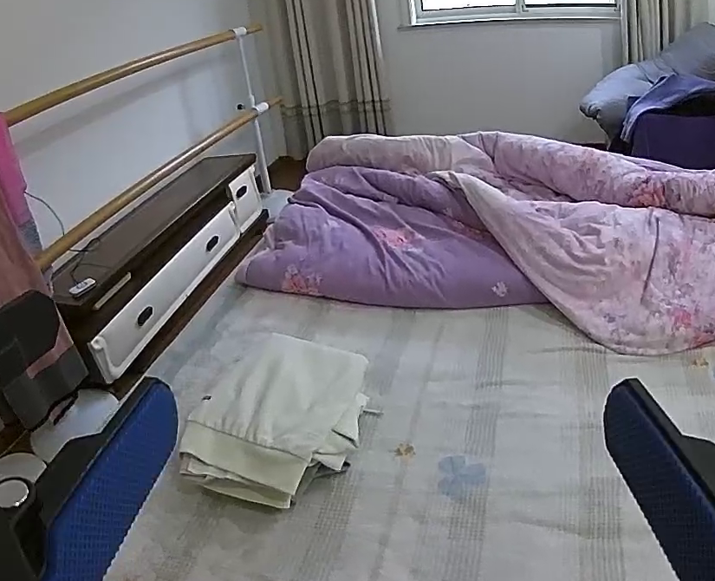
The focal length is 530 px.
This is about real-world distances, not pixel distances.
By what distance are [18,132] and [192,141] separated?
4.171 feet

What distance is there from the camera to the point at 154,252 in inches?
85.28

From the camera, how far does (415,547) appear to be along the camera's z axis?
29.81 inches

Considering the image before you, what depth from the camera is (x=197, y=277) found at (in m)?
2.40

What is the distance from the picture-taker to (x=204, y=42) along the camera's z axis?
247.8 cm

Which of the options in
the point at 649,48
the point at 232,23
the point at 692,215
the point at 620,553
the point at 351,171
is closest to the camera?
the point at 620,553

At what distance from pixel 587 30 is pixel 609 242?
2535 millimetres

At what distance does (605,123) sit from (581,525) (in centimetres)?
242.8

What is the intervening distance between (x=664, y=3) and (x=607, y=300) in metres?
2.68

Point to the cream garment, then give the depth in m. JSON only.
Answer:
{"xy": [279, 420], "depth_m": 0.868}

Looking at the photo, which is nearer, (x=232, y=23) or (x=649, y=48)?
(x=649, y=48)

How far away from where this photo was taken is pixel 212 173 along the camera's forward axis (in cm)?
272.0

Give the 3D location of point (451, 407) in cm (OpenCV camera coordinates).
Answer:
(17.8, 22.7, 100.3)

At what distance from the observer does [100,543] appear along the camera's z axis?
0.353ft

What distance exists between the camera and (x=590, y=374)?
1000 millimetres

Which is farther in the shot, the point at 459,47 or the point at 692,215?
the point at 459,47

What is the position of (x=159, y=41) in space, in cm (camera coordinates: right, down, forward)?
(-109.2, -130.8, 250.4)

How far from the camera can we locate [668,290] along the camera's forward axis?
1043 millimetres
